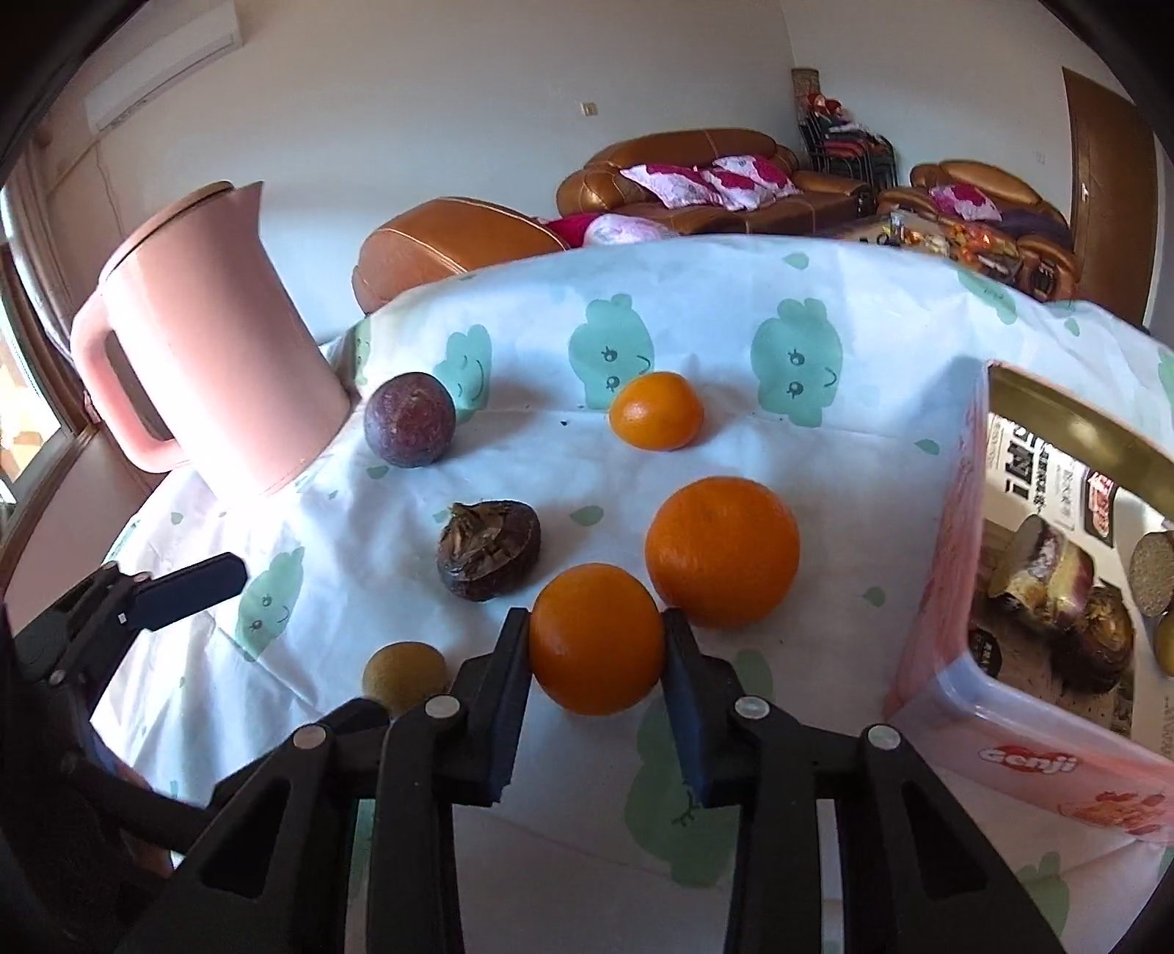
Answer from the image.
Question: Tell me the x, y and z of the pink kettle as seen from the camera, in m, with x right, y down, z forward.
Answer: (-0.218, -0.083, 0.222)

